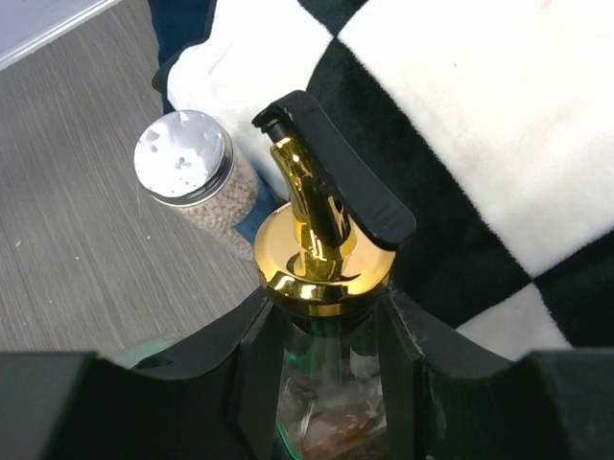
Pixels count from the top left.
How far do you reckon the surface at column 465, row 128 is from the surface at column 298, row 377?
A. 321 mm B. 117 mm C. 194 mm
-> B.
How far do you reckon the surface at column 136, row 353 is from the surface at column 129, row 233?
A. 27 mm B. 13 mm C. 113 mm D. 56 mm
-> C.
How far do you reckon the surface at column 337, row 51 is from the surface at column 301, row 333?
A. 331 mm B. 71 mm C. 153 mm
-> C.
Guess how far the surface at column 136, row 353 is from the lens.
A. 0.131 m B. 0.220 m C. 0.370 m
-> C.
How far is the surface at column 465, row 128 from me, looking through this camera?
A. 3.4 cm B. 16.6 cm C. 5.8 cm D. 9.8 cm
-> B.
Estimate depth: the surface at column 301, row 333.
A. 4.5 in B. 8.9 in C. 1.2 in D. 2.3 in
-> A.
